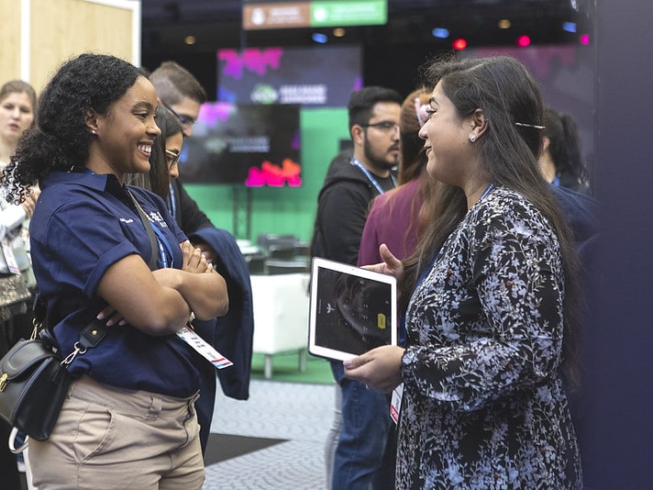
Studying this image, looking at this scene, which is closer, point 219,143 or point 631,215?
point 631,215

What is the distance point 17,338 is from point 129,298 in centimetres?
238

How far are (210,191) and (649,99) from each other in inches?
573

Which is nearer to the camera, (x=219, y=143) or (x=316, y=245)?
(x=316, y=245)

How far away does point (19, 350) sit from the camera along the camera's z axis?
2.07m

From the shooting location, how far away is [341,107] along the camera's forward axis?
1454 centimetres

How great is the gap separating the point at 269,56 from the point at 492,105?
13807mm

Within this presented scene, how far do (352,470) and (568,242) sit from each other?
5.70ft

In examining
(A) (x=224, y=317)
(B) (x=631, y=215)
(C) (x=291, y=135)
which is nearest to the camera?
(B) (x=631, y=215)

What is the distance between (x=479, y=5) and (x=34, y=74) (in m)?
10.1

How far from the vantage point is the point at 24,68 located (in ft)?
18.1

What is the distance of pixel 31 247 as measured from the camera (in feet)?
6.77

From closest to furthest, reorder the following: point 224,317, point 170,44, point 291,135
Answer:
point 224,317 < point 291,135 < point 170,44

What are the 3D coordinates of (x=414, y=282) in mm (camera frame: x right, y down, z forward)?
(211, 89, 2194)

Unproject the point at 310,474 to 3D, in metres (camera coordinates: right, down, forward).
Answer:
(-0.09, 1.25, 4.96)

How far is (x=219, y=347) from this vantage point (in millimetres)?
2791

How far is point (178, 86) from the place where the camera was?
366cm

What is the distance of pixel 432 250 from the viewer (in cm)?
210

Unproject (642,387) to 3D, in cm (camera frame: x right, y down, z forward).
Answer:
(39, 18, 114)

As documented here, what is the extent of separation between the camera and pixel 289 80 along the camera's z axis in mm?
15189

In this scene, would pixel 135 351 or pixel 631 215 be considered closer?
pixel 631 215

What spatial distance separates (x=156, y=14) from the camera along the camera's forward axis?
55.7 ft

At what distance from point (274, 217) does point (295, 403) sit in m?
8.25
